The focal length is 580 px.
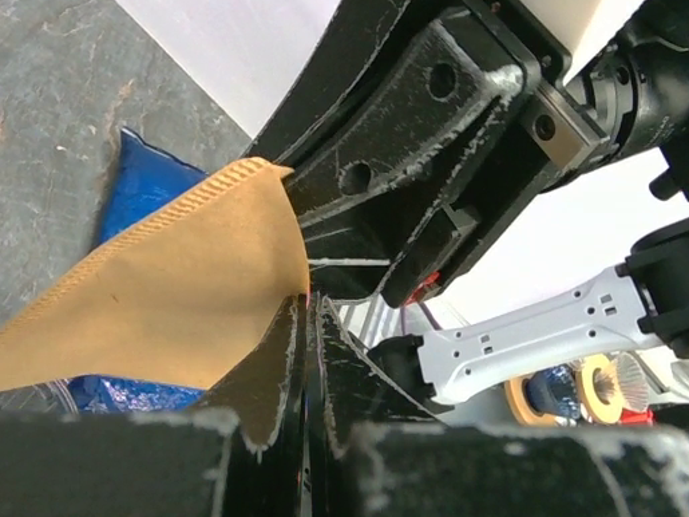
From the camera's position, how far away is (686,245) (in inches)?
17.46

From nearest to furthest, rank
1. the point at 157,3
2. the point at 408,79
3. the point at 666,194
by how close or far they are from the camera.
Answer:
the point at 408,79 → the point at 666,194 → the point at 157,3

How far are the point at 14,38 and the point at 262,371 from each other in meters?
0.607

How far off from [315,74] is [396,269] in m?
0.067

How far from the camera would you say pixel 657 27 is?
0.576ft

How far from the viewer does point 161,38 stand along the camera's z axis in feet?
2.325

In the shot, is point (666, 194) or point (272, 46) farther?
point (272, 46)

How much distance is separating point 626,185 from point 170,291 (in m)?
0.716

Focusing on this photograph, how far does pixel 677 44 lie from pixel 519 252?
26.56 inches

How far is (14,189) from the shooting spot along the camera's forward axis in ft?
1.602

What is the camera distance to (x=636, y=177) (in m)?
0.725

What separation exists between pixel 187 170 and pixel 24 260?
0.195 meters

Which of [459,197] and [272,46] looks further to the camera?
[272,46]

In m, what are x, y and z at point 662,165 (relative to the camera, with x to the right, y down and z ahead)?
(0.383, -0.113, 0.710)

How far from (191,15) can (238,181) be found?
674mm

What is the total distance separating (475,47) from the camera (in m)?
0.124

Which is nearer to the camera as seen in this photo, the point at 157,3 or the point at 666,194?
the point at 666,194

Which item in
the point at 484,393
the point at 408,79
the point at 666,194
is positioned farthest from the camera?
the point at 484,393

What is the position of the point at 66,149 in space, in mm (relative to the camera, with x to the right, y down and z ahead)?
(-271, -106, 544)

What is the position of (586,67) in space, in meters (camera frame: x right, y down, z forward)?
(0.074, -0.058, 0.177)

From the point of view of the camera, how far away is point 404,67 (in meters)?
0.134

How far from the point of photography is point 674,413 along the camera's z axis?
2907mm

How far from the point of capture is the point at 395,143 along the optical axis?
0.139m
